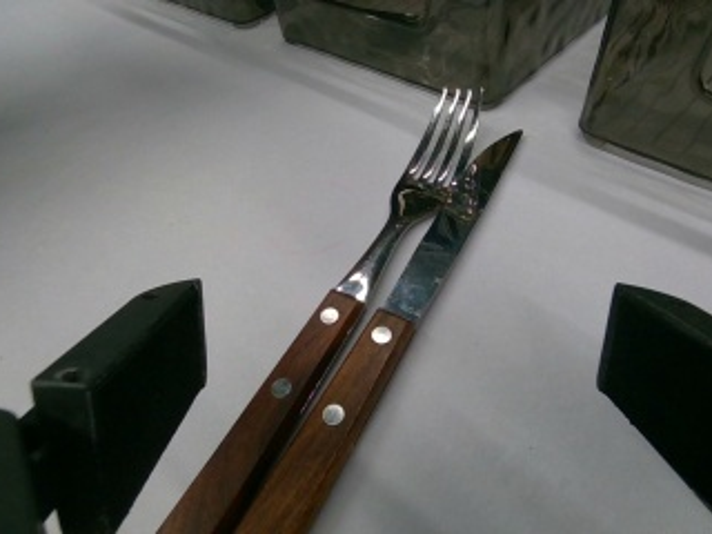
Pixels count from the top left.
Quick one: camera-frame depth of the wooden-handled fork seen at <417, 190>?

18.8 cm

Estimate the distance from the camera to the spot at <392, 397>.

14.1 cm

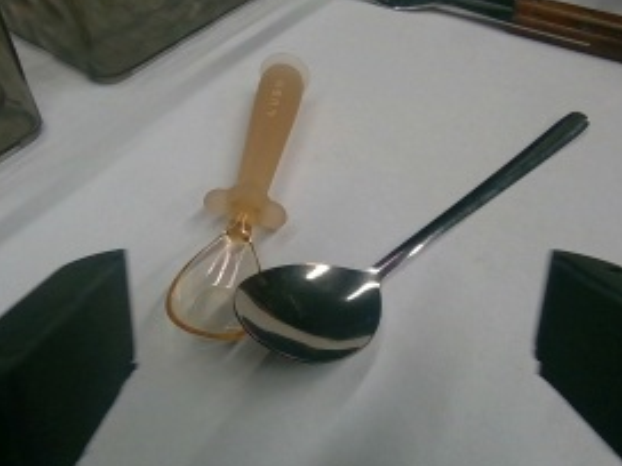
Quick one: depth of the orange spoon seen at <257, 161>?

17.4 cm

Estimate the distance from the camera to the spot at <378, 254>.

16.9 cm

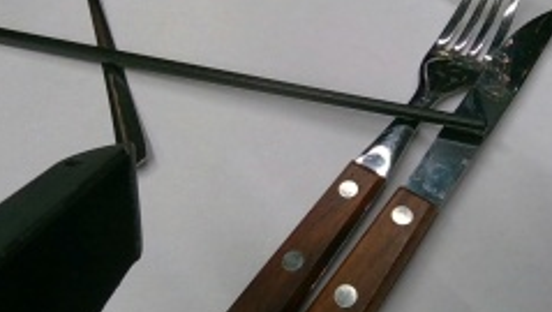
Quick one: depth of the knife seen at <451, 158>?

15.1 cm

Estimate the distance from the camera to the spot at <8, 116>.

21.4 cm

